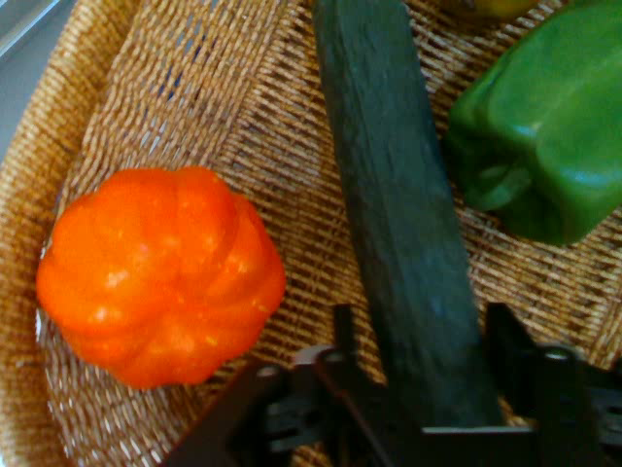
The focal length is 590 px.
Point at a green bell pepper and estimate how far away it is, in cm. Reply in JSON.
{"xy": [543, 147], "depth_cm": 18.2}
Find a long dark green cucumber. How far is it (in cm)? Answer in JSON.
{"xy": [397, 196], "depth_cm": 19.7}
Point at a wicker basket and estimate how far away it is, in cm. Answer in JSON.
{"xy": [39, 147], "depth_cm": 19.8}
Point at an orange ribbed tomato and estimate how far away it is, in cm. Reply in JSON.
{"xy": [160, 272], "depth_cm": 18.4}
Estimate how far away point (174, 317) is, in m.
0.193
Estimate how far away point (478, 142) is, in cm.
20.3
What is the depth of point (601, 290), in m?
0.237
